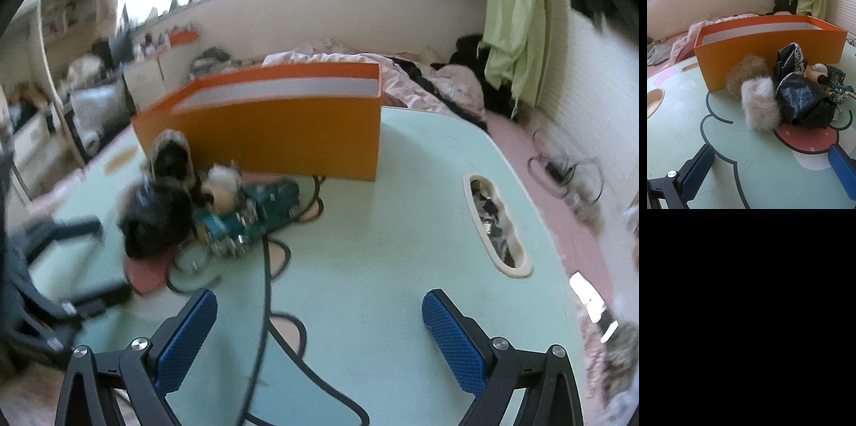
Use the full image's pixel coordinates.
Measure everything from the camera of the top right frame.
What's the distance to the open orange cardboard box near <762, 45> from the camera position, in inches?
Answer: 5.7 inches.
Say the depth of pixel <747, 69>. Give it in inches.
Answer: 5.2 inches.
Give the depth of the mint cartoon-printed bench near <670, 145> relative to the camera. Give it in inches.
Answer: 4.8 inches.
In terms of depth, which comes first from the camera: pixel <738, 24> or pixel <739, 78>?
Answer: Pixel <739, 78>.
